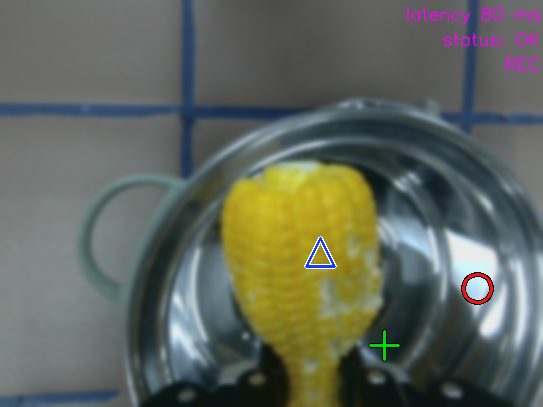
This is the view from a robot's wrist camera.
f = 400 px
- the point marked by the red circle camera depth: 27.8 centimetres
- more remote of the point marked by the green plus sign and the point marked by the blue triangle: the point marked by the green plus sign
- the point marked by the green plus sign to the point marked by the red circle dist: 8.7 centimetres
